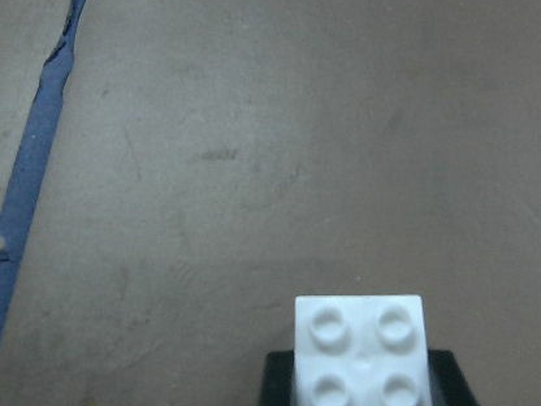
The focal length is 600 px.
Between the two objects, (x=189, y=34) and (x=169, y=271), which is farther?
(x=189, y=34)

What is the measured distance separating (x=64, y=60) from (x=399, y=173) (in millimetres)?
122

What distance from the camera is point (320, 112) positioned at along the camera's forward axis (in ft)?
0.662

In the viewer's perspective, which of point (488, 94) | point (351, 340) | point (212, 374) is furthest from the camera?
point (488, 94)

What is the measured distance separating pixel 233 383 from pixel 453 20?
0.488ft

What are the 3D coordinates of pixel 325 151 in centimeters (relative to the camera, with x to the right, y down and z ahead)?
(1.8, -1.7, 19.5)

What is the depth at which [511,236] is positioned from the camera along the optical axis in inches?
7.12

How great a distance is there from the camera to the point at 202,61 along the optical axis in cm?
21.2

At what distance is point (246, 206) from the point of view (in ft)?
0.617

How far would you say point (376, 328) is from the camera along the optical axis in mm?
146

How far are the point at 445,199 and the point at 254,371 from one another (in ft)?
0.255

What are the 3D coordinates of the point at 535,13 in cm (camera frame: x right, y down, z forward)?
(9.9, -7.1, 21.8)

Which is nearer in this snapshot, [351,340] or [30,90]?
[351,340]

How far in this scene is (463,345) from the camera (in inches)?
6.60

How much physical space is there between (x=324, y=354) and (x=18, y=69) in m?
0.145

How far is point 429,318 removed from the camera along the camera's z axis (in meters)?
0.171

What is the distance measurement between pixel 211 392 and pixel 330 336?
0.040 meters

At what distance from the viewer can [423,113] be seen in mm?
200

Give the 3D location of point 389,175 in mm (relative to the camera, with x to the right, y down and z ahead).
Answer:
(38, -9, 191)

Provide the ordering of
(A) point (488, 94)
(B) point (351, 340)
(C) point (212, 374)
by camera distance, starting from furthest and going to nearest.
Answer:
(A) point (488, 94), (C) point (212, 374), (B) point (351, 340)

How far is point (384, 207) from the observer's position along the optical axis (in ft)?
0.612

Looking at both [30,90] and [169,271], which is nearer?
[169,271]

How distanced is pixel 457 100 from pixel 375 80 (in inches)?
1.14
